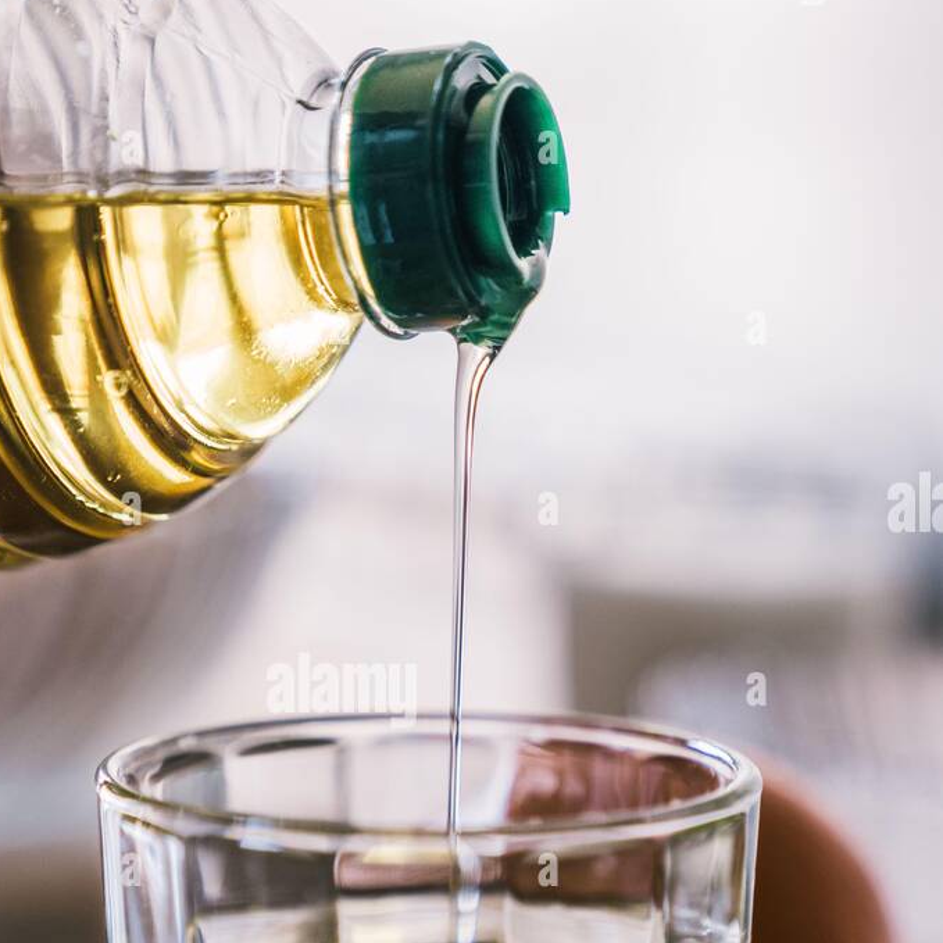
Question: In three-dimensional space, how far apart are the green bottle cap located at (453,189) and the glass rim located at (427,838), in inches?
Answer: 2.6 inches

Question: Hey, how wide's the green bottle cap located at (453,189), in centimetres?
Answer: 3.0 centimetres

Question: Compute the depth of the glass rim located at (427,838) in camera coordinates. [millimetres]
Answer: 331 millimetres

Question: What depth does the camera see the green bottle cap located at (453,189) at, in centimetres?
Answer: 34.2 centimetres

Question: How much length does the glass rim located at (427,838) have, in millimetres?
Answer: 70 millimetres

